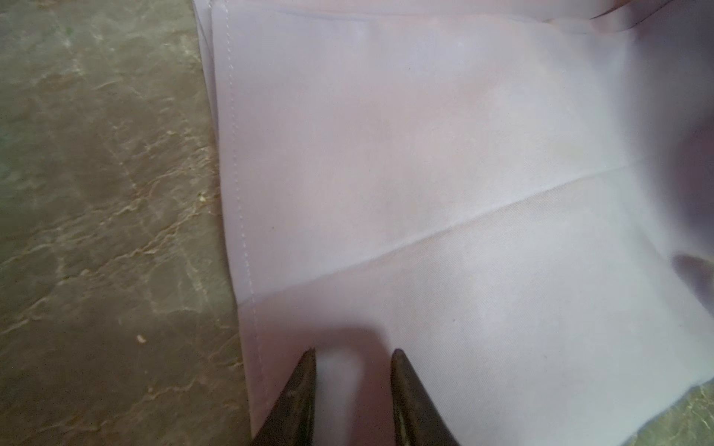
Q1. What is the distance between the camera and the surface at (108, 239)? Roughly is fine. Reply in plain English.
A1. The distance between the lens and the surface at (108, 239) is 99 millimetres.

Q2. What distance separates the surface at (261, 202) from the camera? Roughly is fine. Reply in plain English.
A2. The photo places the surface at (261, 202) at a depth of 111 millimetres.

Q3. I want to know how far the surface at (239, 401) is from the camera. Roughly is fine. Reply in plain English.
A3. Measured from the camera, the surface at (239, 401) is 94 millimetres away.

